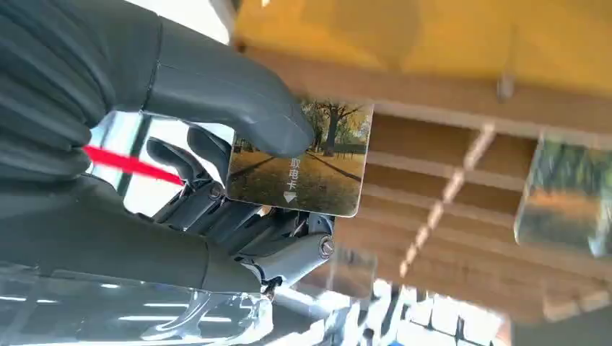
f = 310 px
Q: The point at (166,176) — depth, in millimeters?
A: Roughly 1097 mm.
